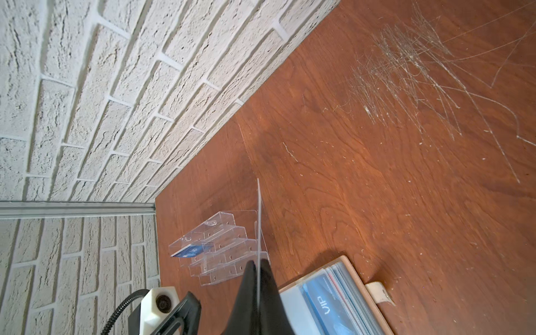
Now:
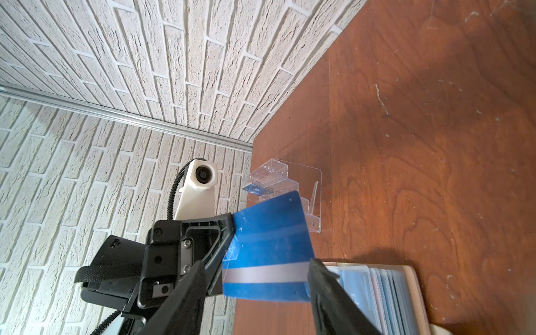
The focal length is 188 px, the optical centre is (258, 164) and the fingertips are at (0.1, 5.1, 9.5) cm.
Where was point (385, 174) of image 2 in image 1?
[308, 201]
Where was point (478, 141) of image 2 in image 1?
[349, 172]
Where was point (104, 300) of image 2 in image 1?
out of view
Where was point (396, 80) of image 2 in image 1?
[296, 140]
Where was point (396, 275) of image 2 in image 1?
[340, 265]
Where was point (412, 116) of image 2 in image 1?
[312, 161]
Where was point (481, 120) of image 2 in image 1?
[346, 161]
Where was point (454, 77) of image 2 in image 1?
[327, 139]
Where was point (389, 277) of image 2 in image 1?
[338, 268]
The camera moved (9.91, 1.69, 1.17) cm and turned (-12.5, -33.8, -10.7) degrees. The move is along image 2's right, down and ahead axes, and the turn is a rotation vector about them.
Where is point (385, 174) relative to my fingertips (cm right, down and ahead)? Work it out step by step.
Same point in image 1: (308, 201)
Lens distortion: small
Without the rotation = (308, 201) rotated by (12.5, 33.8, 10.7) degrees = (458, 191)
Disparity in x = 458 − 385 = 73 px
Pixels from centre = 458 − 258 = 200 px
Depth = (focal length × move right − pixels from centre × move ahead) / disparity = (188 × 9.91 − 200 × 1.17) / 73 = (1863.08 − 234) / 73 = 1629.08 / 73 = 22.3 cm
Right of the camera = (x − centre x) × depth / focal length = (385 − 258) × 22.3 / 188 = 15.1 cm
Down from the camera = (y − centre y) × depth / focal length = (174 − 164) × 22.3 / 188 = 1.2 cm
From the fingertips = (right, down, depth) − fingertips = (15.1, 1.2, 22.3) − (0.1, 5.1, 9.5) = (15.0, -3.9, 12.8) cm
Between the fingers? no
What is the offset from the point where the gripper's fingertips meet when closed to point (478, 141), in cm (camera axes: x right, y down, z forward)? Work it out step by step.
Same point in image 1: (349, 172)
Lens distortion: small
Without the rotation = (349, 172) rotated by (12.5, 33.8, 10.7) degrees = (577, 166)
Disparity in x = 577 − 478 = 99 px
Pixels from centre = 577 − 258 = 319 px
Depth = (focal length × move right − pixels from centre × move ahead) / disparity = (188 × 9.91 − 319 × 1.17) / 99 = (1863.08 − 373.23) / 99 = 1489.85 / 99 = 15.0 cm
Right of the camera = (x − centre x) × depth / focal length = (478 − 258) × 15.0 / 188 = 17.6 cm
Down from the camera = (y − centre y) × depth / focal length = (141 − 164) × 15.0 / 188 = -1.8 cm
From the fingertips = (right, down, depth) − fingertips = (17.6, -1.8, 15.0) − (0.1, 5.1, 9.5) = (17.5, -6.9, 5.5) cm
Between the fingers? no
